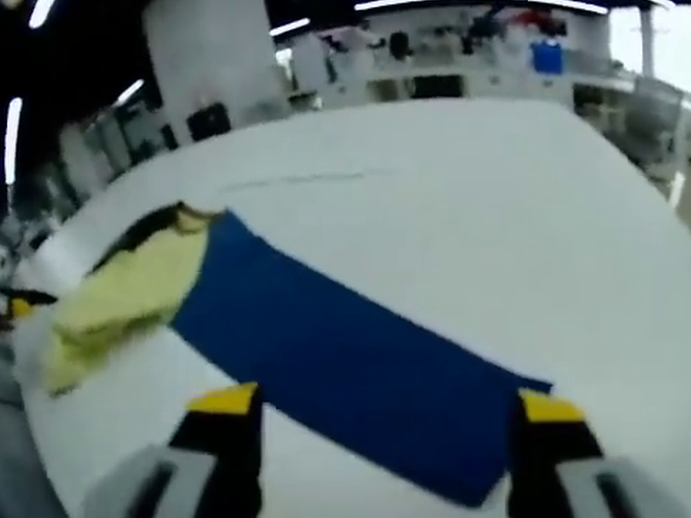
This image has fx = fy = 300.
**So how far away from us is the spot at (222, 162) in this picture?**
788 mm

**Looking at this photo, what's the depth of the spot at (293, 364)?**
210 mm

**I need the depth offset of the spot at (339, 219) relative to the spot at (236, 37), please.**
-1924 mm

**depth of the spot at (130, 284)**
352 mm

